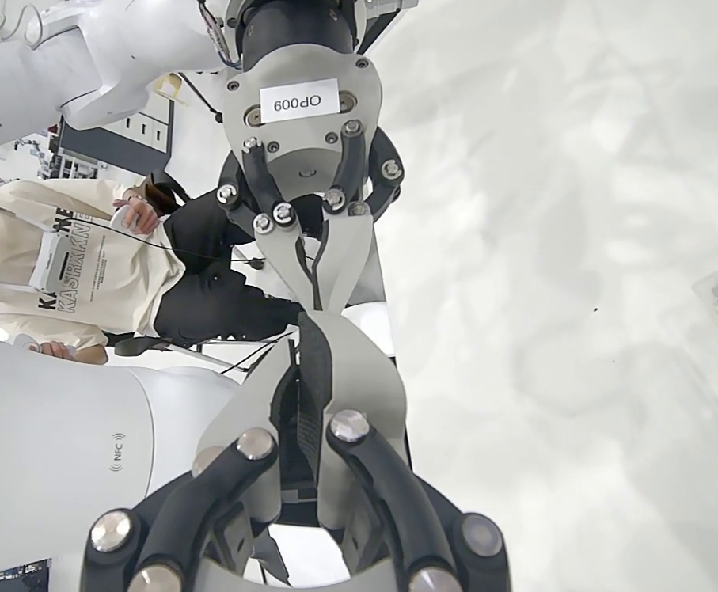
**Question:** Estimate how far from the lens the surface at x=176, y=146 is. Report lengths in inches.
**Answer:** Around 110.2 in.

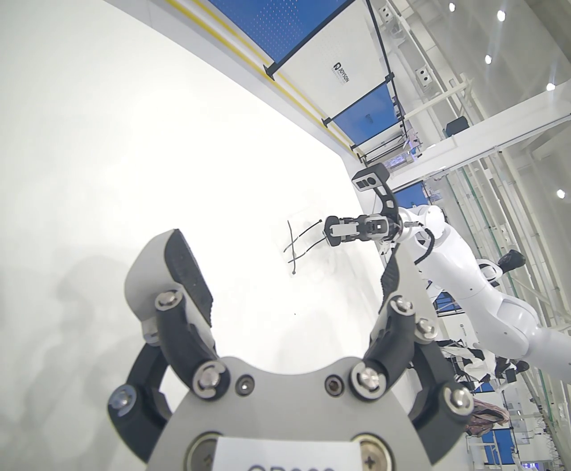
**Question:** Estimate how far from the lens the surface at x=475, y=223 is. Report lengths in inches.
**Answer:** Around 171.6 in.

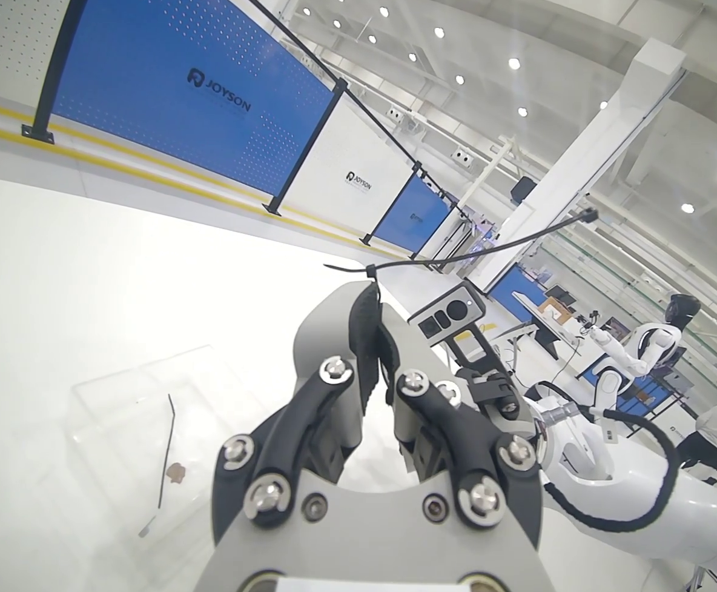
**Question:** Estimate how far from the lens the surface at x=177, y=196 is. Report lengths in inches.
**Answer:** Around 73.9 in.

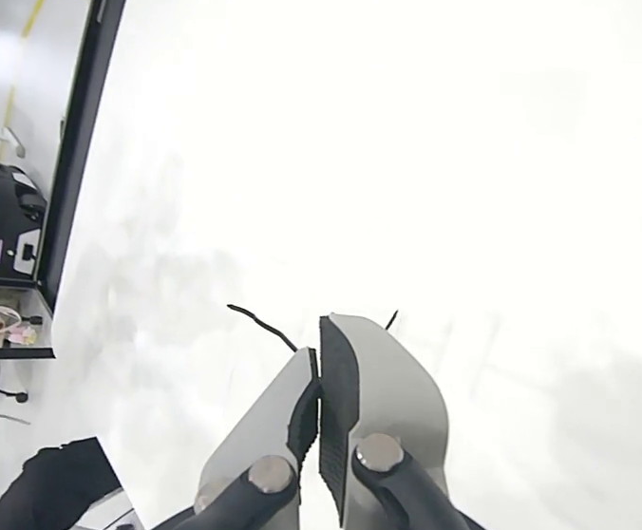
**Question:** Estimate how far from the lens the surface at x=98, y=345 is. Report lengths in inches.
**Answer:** Around 18.0 in.

